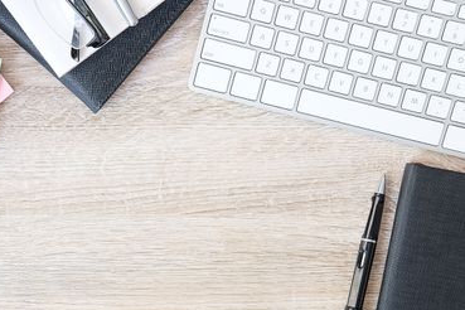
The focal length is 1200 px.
The true length of the keyboard key located at (x=369, y=117), not its pixel size, is eleven centimetres.
The black pen is at a depth of eighty-nine centimetres.
